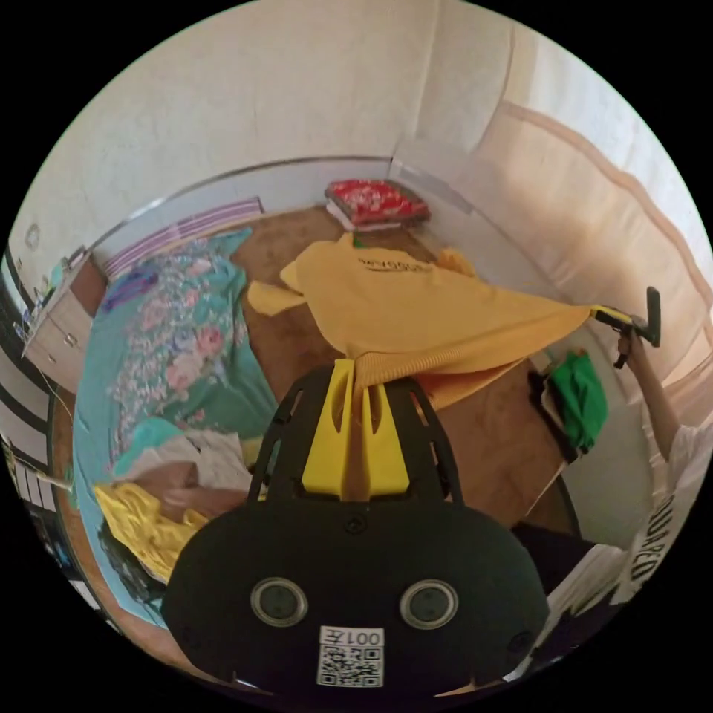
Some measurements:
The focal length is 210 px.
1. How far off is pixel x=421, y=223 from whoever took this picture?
1307 millimetres
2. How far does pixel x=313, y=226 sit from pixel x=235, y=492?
1516 millimetres
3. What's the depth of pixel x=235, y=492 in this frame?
412 millimetres
